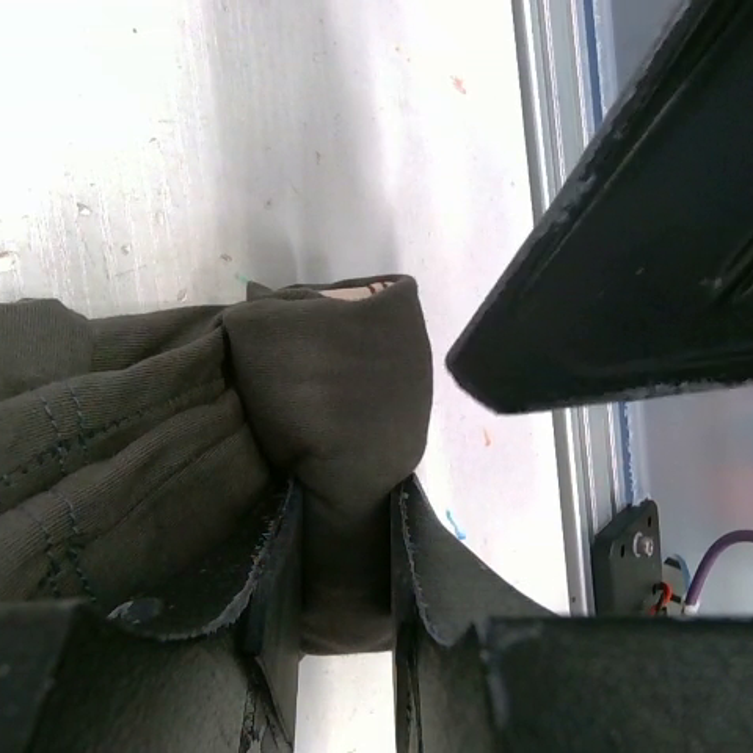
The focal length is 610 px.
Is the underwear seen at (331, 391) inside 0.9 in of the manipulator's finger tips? no
